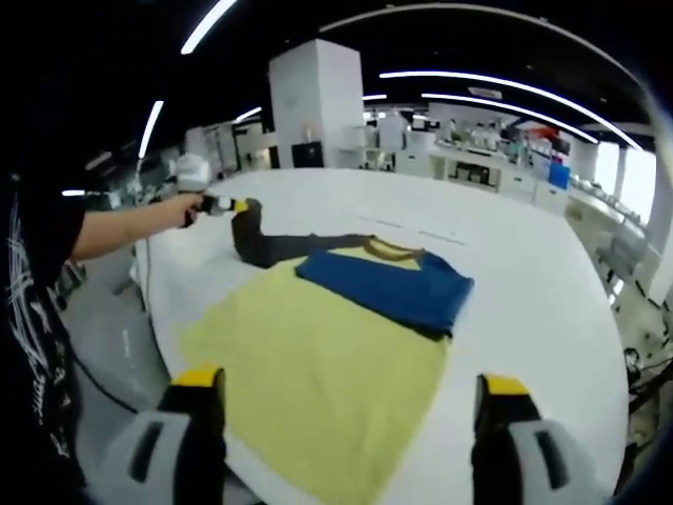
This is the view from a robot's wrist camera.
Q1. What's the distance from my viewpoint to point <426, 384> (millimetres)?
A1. 207 mm.

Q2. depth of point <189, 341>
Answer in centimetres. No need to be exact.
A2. 28 cm.

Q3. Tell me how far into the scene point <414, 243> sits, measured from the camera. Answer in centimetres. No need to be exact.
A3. 47 cm.

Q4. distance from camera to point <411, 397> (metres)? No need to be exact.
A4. 0.20 m.

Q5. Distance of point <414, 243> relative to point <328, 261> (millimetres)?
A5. 197 mm.

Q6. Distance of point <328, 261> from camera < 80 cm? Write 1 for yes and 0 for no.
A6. 1

